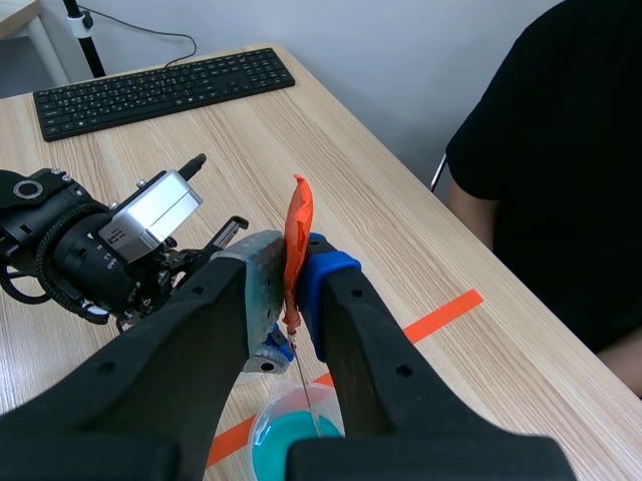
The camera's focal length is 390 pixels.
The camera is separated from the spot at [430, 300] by 0.478 metres.
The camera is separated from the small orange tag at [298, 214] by 0.111 metres.
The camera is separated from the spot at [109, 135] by 0.612 metres.
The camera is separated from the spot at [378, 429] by 0.063 metres.
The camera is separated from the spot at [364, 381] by 0.069 metres.
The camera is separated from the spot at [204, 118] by 0.655 metres.
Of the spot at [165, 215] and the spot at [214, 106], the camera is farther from the spot at [214, 106].
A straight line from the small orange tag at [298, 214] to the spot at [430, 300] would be 0.399 metres long.
